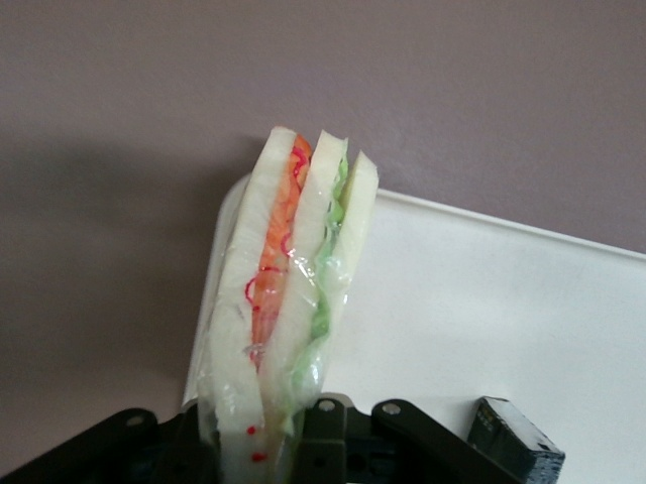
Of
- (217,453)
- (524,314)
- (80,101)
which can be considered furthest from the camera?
(524,314)

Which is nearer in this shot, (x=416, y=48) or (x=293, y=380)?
(x=293, y=380)

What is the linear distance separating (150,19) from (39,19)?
0.168ft

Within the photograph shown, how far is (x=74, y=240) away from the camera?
0.21m

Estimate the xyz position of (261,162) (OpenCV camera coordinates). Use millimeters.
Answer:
(-22, -28, 132)

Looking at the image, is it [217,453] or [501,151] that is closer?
[217,453]

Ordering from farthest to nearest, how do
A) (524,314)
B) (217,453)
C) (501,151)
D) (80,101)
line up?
(524,314)
(501,151)
(80,101)
(217,453)

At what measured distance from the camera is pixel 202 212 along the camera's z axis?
0.22m

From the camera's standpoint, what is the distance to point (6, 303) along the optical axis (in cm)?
21.2

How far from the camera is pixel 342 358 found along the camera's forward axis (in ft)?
0.81

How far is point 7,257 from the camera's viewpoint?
20.8 cm

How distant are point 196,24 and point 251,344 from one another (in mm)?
176

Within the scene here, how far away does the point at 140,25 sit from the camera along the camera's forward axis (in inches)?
7.77

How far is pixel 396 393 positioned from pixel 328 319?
0.16m

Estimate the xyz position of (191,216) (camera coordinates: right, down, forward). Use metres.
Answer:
(-0.075, -0.017, 0.218)

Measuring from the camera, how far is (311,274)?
0.12m

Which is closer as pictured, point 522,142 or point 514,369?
point 522,142

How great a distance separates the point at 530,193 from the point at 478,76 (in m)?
0.08

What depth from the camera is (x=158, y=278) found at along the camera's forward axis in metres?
0.22

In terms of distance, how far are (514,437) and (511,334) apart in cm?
6.4

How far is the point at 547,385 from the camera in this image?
27.2 cm

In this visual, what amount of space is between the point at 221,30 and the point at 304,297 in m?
0.16

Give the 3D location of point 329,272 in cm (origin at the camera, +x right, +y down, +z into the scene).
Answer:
(0.1, 0.8, 12.2)
